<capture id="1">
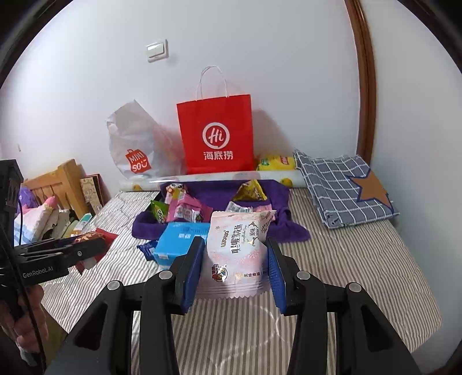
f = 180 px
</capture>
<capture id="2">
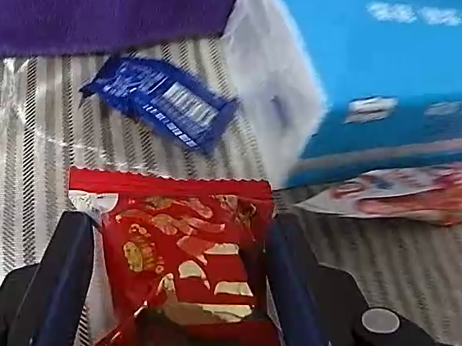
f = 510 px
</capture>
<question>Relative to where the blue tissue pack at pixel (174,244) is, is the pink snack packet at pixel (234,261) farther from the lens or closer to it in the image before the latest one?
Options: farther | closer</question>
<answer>closer</answer>
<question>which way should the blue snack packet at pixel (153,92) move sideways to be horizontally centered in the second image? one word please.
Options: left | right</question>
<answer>right</answer>
